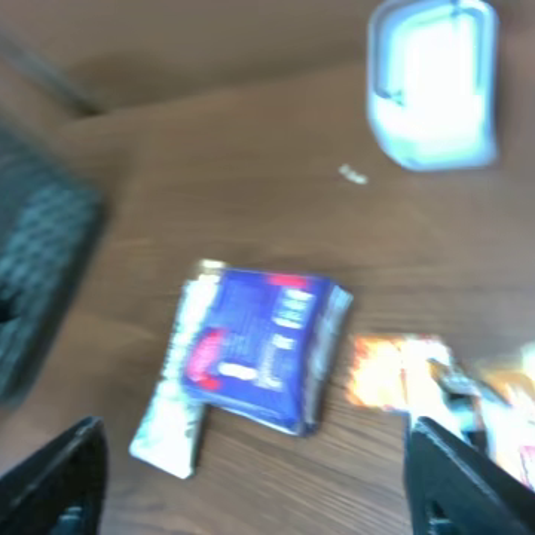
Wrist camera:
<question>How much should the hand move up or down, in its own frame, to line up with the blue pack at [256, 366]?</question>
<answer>6.7 inches down.</answer>
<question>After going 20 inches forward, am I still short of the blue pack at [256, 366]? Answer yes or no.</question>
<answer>No.</answer>
